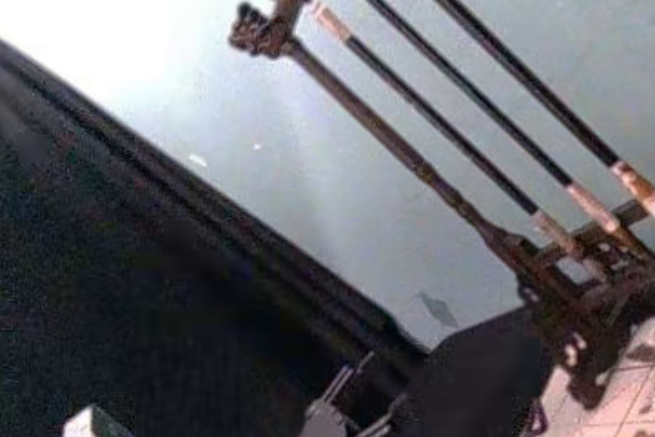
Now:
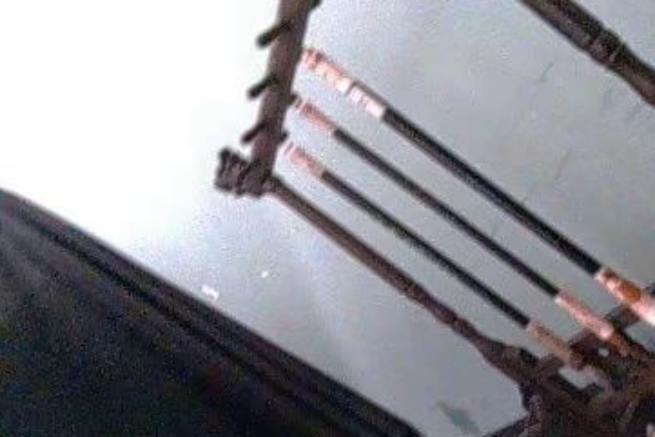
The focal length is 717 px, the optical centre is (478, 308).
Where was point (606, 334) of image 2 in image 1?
[612, 228]
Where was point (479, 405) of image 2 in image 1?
[463, 297]
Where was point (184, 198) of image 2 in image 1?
[179, 57]
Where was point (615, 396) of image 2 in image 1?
[609, 291]
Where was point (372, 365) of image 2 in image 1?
[358, 248]
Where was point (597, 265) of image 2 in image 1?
[615, 158]
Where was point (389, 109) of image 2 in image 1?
out of view
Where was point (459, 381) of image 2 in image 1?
[444, 272]
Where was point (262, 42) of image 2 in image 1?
out of view
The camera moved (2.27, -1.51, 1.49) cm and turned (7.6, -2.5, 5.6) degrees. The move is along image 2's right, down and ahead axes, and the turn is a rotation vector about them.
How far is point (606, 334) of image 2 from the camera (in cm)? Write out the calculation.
Match in image 1: (612, 228)
Lens distortion: small
Corrected for the turn = (612, 228) rotated by (-7.6, 2.5, -5.6) degrees = (640, 309)
Parallax in x = 640 - 606 = 34 px
Pixels from centre = 640 - 478 = 162 px
Depth = (focal length * move right - pixels from centre * move ahead) / parallax = (717 * 2.27 - 162 * 1.49) / 34 = (1627.59 - 241.38) / 34 = 1386.21 / 34 = 40.8 cm
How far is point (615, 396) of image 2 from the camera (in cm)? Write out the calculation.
Match in image 1: (609, 291)
Lens distortion: small
Corrected for the turn = (609, 291) rotated by (-7.6, 2.5, -5.6) degrees = (645, 372)
Parallax in x = 645 - 615 = 30 px
Pixels from centre = 645 - 478 = 167 px
Depth = (focal length * move right - pixels from centre * move ahead) / parallax = (717 * 2.27 - 167 * 1.49) / 30 = (1627.59 - 248.83) / 30 = 1378.76 / 30 = 46.0 cm
